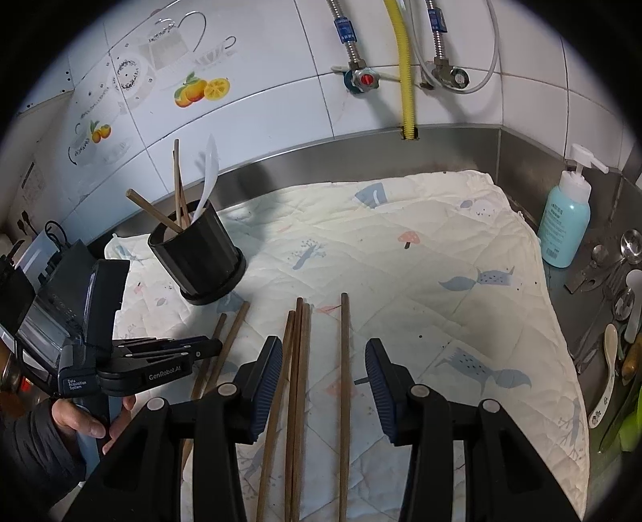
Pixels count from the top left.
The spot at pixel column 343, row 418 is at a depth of 17.6 cm.
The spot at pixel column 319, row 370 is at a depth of 21.6 cm.
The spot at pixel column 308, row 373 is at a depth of 21.5 cm.
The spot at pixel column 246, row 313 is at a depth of 28.8 cm.
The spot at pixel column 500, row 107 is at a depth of 27.9 cm.
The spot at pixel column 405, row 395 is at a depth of 7.9 cm.
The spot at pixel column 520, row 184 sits 29.9 cm from the camera.
